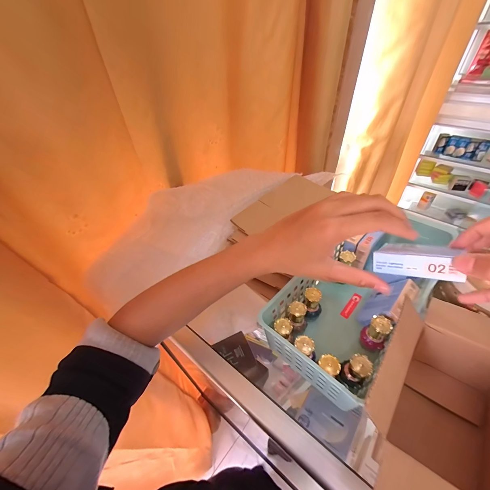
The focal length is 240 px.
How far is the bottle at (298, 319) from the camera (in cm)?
32.4
